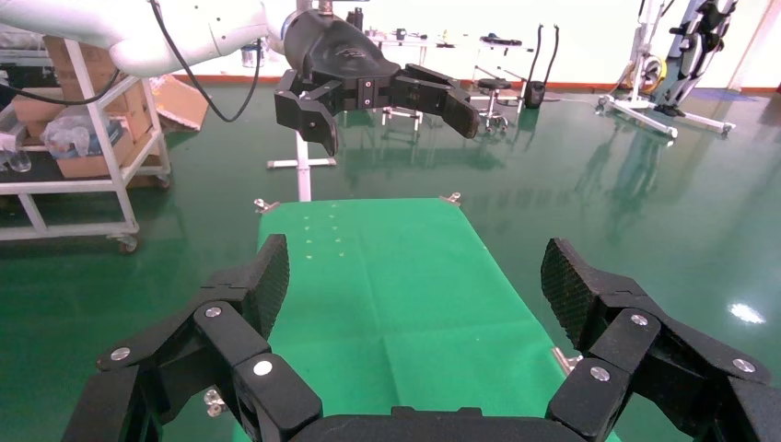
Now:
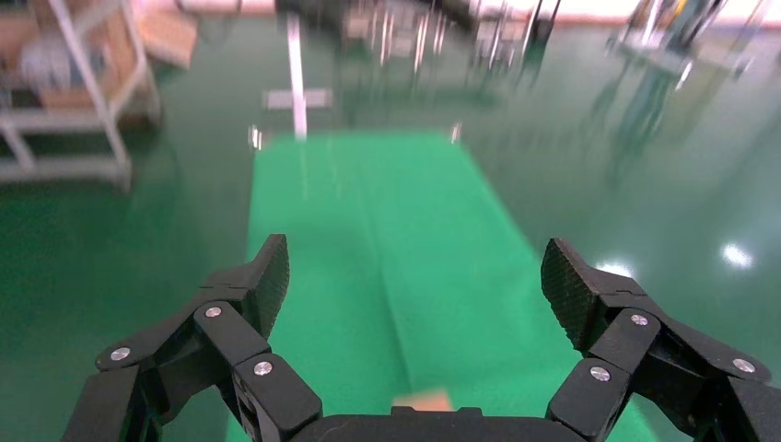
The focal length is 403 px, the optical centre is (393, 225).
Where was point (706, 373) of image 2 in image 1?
on the gripper
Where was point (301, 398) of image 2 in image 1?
on the gripper
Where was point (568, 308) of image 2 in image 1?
on the gripper
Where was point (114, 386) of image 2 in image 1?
on the gripper
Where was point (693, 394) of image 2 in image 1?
on the gripper
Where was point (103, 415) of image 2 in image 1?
on the gripper
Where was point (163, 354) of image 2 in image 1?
on the gripper
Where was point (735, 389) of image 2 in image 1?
on the gripper
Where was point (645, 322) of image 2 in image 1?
on the gripper
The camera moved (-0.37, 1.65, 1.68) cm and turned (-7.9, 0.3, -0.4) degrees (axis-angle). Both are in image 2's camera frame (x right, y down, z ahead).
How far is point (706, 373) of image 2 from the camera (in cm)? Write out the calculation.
Same point in image 1: it moves with the camera, so can't triangulate
Depth by eye ≈ 8.6 cm
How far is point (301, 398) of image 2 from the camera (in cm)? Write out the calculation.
Same point in image 1: it moves with the camera, so can't triangulate
Depth by eye ≈ 7.5 cm
